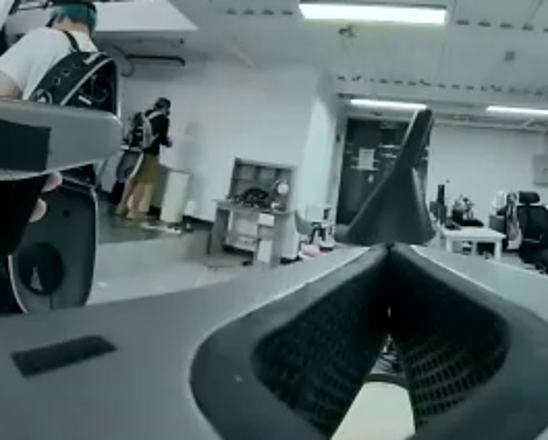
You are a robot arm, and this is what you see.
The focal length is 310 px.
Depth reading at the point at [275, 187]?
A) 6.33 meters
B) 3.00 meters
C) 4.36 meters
C) 4.36 meters

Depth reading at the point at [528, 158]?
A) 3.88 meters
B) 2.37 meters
A) 3.88 meters

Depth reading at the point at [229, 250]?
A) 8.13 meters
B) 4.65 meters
B) 4.65 meters

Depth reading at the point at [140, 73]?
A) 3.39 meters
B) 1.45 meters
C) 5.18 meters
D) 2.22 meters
C) 5.18 meters

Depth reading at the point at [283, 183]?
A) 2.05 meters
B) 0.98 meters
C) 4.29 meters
C) 4.29 meters

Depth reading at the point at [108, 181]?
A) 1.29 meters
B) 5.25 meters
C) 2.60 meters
B) 5.25 meters

